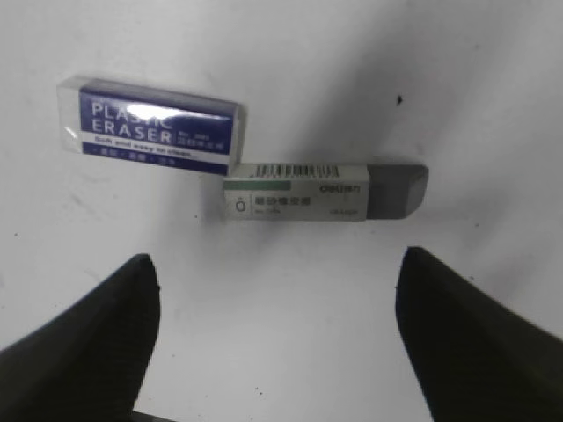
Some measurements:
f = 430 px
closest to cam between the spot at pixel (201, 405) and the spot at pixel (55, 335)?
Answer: spot at pixel (55, 335)
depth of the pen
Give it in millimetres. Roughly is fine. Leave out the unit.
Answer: can't see any pen
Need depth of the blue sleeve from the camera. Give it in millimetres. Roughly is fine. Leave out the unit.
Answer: 126
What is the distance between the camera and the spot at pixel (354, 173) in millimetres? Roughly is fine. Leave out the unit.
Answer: 140
